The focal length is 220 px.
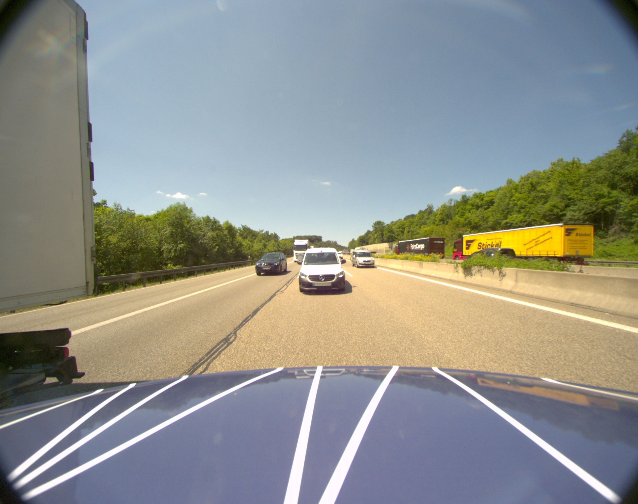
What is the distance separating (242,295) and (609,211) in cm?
4299

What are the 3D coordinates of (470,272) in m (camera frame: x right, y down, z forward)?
(6.67, 0.78, 9.96)

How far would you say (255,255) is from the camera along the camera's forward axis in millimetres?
51381

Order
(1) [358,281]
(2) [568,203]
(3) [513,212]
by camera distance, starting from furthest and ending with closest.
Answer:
(3) [513,212] > (2) [568,203] > (1) [358,281]

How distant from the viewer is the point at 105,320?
6.10 meters

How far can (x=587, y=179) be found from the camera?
31.0m

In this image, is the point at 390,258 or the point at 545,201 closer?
the point at 390,258

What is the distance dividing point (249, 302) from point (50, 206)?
629 cm

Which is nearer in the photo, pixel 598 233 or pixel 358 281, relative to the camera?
pixel 358 281

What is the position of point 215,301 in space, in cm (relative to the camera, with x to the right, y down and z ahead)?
(-378, 170, 805)

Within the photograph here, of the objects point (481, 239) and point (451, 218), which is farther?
point (451, 218)

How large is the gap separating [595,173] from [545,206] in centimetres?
592

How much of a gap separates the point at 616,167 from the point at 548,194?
6.94 meters

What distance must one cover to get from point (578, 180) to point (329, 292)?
49351mm

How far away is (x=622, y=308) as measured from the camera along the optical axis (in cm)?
486

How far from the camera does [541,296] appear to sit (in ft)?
21.7

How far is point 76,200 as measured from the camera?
2066 millimetres

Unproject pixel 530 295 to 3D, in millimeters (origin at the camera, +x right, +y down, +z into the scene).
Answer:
(6510, 1280, 6939)

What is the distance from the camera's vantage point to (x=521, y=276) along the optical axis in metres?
7.41

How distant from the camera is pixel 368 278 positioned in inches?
538

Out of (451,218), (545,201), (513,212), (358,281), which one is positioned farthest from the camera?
(451,218)

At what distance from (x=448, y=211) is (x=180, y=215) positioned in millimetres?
75905

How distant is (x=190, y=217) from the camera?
1173 inches
